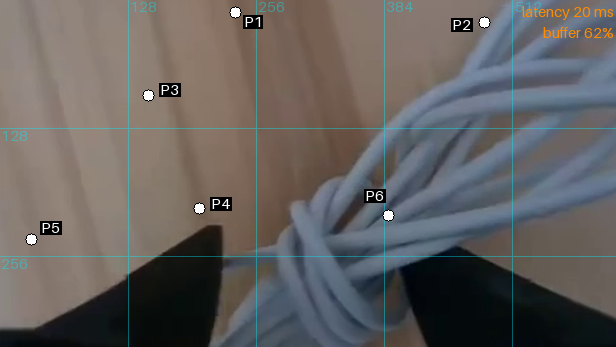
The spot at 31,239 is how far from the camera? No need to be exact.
5 inches
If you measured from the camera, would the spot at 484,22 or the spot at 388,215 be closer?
the spot at 388,215
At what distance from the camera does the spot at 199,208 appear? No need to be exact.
5 inches
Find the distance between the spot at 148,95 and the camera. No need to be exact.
5 inches
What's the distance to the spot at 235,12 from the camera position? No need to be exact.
5 inches
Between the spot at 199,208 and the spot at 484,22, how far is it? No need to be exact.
4 inches
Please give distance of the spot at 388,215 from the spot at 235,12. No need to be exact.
3 inches
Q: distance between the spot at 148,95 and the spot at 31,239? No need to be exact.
2 inches
